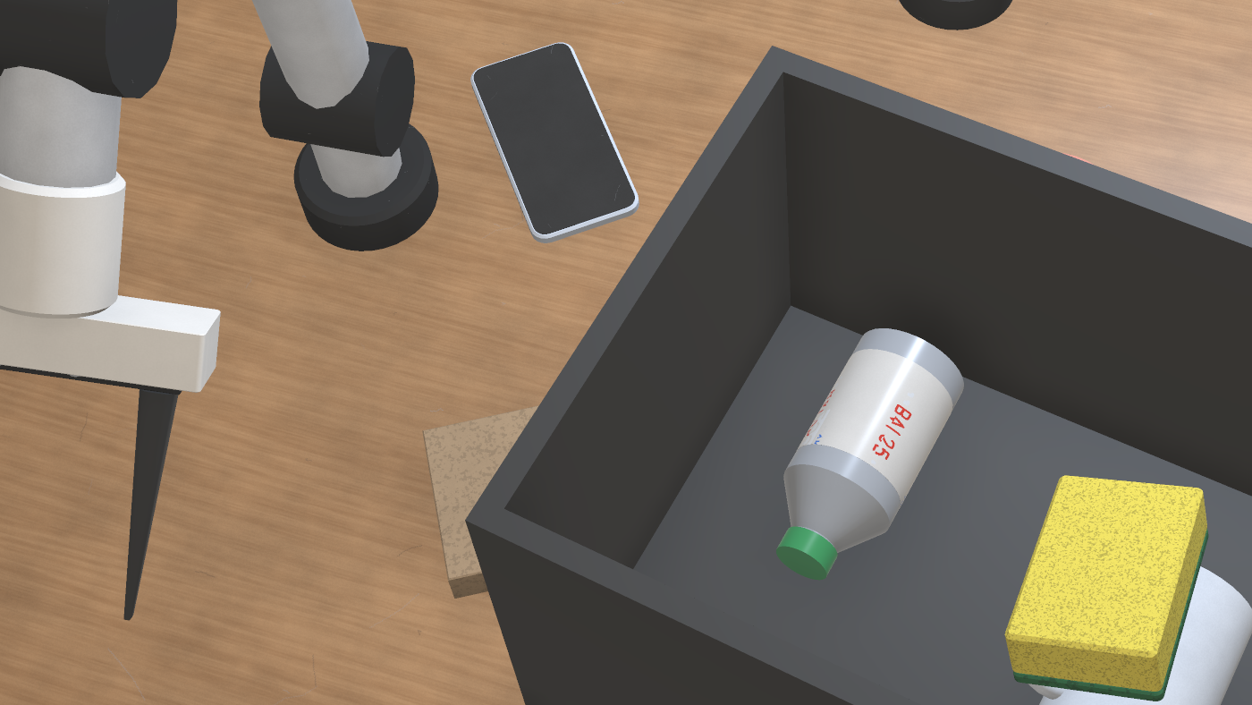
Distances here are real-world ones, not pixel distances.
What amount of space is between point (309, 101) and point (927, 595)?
0.440 metres

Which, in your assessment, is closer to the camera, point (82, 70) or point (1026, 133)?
point (82, 70)

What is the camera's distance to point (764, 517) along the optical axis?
117.5 cm

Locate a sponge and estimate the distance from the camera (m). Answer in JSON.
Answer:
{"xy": [1109, 587], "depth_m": 0.993}

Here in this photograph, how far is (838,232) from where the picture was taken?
115.6 cm

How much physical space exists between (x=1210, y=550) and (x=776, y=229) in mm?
291

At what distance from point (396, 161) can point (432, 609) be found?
0.280 meters

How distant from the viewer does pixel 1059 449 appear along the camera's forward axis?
46.54 inches

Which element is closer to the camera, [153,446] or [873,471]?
[153,446]

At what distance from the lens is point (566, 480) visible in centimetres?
100.8

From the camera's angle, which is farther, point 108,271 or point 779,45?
point 779,45

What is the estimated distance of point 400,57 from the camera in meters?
1.215

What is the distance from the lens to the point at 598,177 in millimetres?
1300

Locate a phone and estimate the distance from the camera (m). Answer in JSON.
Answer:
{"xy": [554, 142], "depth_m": 1.317}

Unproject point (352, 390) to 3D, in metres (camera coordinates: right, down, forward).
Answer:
(-0.160, 0.022, 1.245)

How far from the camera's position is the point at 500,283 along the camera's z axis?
1276 mm

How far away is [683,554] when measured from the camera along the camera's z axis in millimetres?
1168

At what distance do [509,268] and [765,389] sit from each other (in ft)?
0.585

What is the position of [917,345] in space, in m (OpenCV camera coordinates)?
(0.158, -0.004, 1.152)
